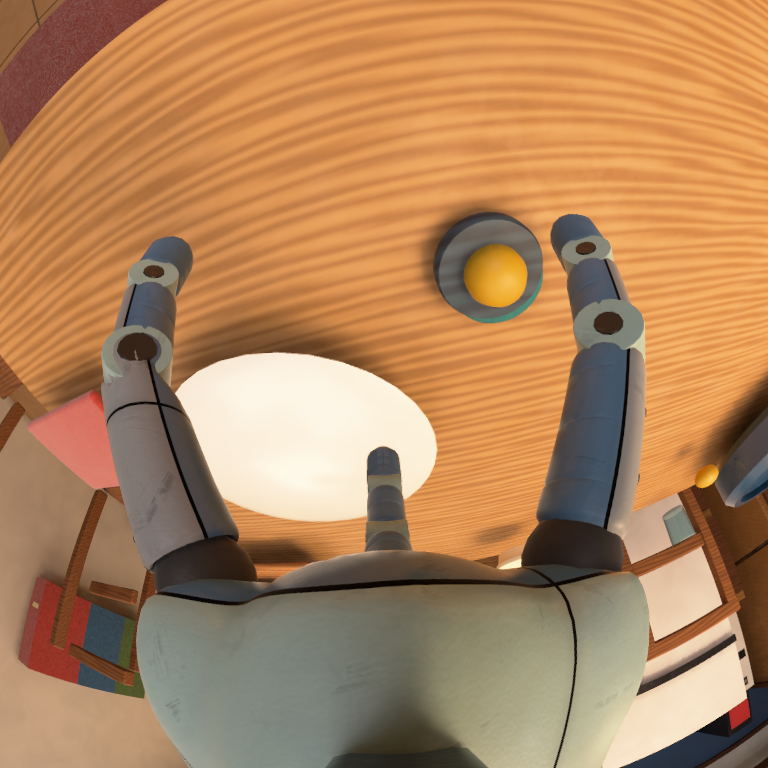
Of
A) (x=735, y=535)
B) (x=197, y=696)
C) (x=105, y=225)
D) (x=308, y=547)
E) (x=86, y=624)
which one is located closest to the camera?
(x=197, y=696)

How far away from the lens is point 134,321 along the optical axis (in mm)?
69

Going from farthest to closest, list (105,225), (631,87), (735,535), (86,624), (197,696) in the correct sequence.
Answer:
(735,535) → (86,624) → (105,225) → (631,87) → (197,696)

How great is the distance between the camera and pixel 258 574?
0.647 meters

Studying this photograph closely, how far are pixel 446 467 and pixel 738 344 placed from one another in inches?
21.42

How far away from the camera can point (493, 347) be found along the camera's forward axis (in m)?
0.353

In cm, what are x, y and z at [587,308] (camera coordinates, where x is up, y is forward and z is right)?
(1.8, 7.3, 4.9)

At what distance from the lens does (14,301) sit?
0.253 meters

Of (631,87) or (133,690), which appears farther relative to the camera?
(133,690)

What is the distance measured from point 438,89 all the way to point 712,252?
36.4cm

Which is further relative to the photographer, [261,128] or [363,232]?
[363,232]

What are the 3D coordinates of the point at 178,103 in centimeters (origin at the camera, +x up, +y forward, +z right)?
(21.4, 17.2, -15.7)

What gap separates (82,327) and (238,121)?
11.57 inches

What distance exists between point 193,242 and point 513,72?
29.5cm

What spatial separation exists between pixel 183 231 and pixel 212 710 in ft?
1.050

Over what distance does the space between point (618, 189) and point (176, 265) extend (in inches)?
13.42

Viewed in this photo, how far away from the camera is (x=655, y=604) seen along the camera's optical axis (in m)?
1.081

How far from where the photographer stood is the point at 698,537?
0.880 meters

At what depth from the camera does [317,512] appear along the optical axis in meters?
0.444

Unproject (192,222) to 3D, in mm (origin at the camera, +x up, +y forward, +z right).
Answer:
(137, 243, -162)

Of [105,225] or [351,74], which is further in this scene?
[105,225]

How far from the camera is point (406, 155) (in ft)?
0.733

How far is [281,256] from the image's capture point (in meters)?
0.275
